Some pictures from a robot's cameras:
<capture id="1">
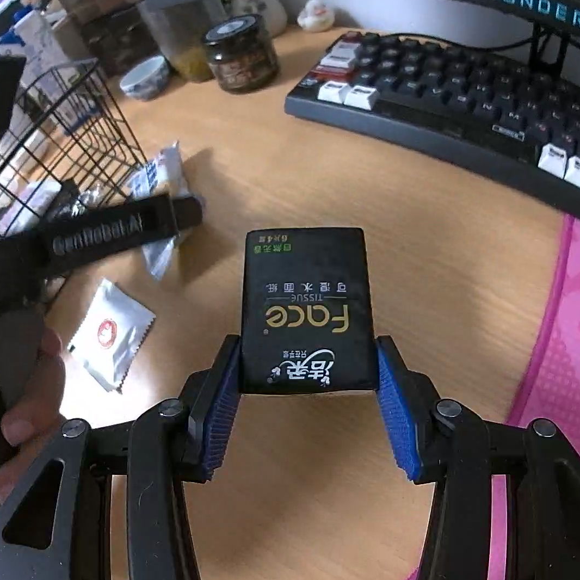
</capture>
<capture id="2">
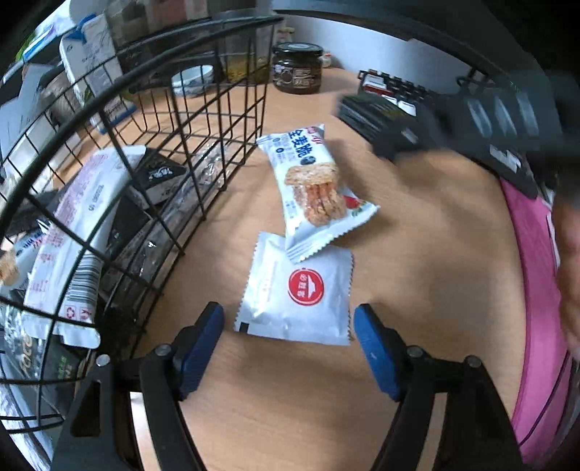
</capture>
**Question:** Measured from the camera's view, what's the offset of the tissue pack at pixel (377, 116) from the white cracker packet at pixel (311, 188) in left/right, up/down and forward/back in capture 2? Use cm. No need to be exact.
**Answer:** right 4, up 5, back 1

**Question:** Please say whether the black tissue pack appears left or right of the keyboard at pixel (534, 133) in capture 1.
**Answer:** left

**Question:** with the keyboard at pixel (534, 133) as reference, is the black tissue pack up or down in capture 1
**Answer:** down

